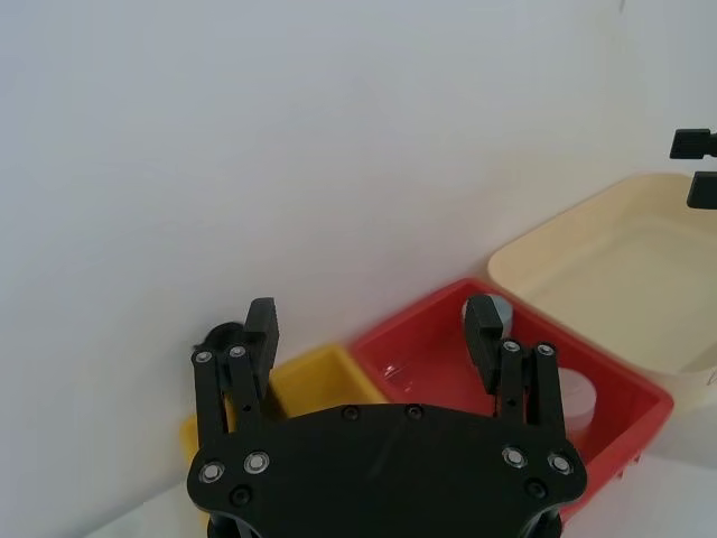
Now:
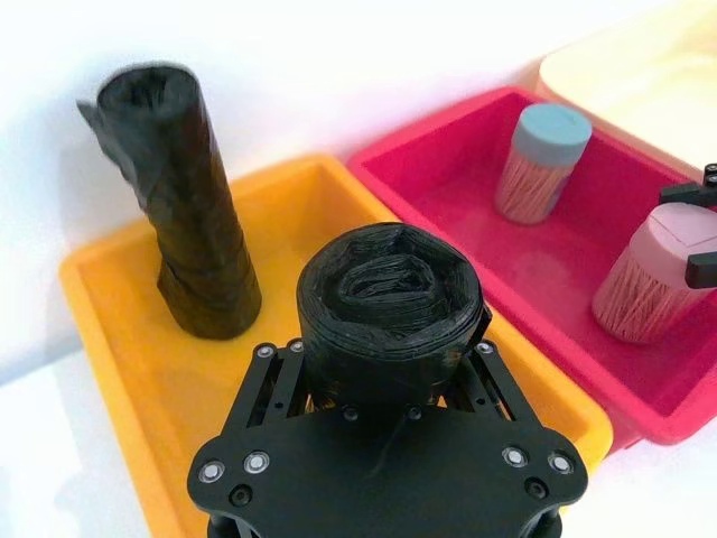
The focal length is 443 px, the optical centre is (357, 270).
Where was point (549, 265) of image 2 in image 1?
hidden
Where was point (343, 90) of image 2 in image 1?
[340, 307]
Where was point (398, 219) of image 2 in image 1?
[375, 388]
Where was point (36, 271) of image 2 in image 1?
[165, 433]
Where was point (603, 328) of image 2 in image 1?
hidden
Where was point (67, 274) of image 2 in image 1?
[182, 434]
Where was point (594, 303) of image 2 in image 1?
hidden
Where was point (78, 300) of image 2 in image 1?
[187, 451]
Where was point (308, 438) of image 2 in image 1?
on the gripper
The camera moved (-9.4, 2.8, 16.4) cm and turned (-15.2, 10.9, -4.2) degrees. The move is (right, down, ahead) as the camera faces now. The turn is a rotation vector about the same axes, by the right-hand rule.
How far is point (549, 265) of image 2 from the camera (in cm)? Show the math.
Match in image 1: hidden, so can't triangulate
Depth ≈ 33.5 cm
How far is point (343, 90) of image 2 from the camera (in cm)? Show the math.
Match in image 1: (340, 307)
Lens distortion: small
Without the rotation = (340, 307) rotated by (15.2, -10.9, 4.2) degrees = (254, 183)
Disparity in y = 183 − 90 = 93 px
Pixels from centre = 183 − 270 = -87 px
Depth = (focal length × move down − pixels from centre × move ahead) ÷ disparity = (443 × 2.8 − (-87) × 16.4) ÷ 93 = (1240.4 − (-1426.8)) ÷ 93 = 2667.2 ÷ 93 = 28.7 cm
